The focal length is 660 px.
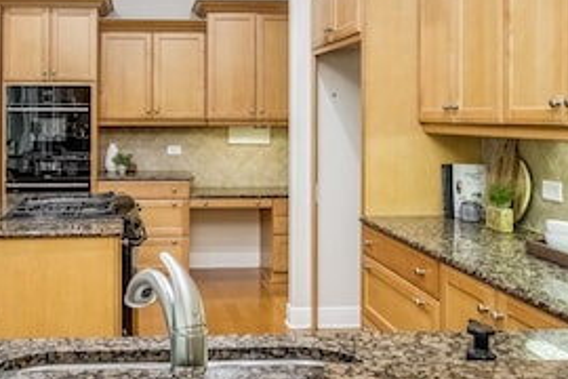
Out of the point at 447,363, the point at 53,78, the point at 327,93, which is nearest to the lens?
the point at 447,363

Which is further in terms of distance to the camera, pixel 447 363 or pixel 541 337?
pixel 541 337

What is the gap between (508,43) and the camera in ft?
9.00

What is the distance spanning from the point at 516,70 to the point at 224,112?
3279mm

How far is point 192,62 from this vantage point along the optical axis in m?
5.56

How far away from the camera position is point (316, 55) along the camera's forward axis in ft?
13.9

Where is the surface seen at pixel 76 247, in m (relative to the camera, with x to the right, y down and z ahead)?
(-0.89, 0.24, 2.77)

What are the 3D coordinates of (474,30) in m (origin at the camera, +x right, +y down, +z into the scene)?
(0.82, -0.71, 2.97)

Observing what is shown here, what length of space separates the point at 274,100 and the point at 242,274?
156cm

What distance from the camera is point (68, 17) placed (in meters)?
5.12

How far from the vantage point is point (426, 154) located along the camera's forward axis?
3529mm

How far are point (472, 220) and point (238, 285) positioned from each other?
2.63 meters

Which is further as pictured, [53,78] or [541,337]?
[53,78]

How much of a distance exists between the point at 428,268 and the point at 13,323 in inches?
68.4

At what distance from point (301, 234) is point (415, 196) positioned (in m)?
1.14

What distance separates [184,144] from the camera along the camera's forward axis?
5.98 m

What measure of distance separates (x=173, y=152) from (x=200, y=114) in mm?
551

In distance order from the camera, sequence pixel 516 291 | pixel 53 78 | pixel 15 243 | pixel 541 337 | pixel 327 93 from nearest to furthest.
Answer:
1. pixel 541 337
2. pixel 516 291
3. pixel 15 243
4. pixel 327 93
5. pixel 53 78

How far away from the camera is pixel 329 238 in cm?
435

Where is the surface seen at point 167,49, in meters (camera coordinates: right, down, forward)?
(-1.02, -1.21, 5.50)

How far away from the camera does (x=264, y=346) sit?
141 centimetres

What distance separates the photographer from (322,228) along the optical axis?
4.33 meters

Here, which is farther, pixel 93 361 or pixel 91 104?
pixel 91 104
